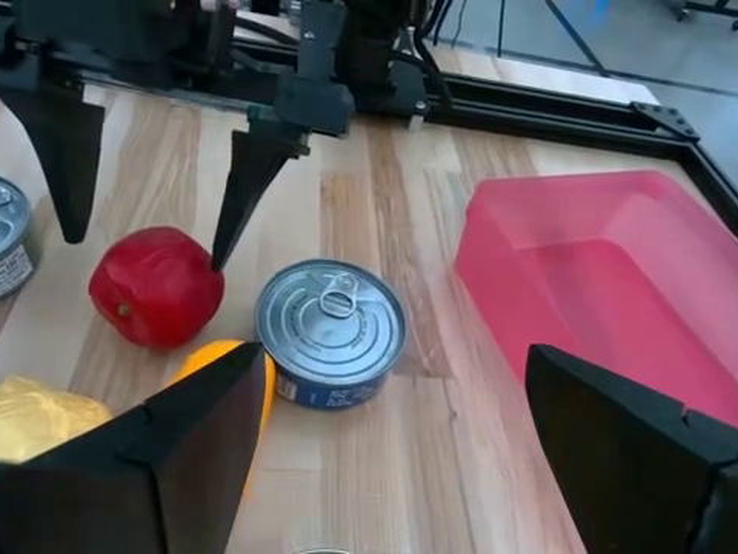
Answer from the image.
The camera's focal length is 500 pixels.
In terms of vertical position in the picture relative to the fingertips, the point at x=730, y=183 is further up.
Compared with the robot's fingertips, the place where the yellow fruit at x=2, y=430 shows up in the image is lower.
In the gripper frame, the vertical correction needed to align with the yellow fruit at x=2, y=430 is 6cm down.
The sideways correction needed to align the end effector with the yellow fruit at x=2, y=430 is 14cm to the left.
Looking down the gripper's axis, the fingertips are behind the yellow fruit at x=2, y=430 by 5cm.
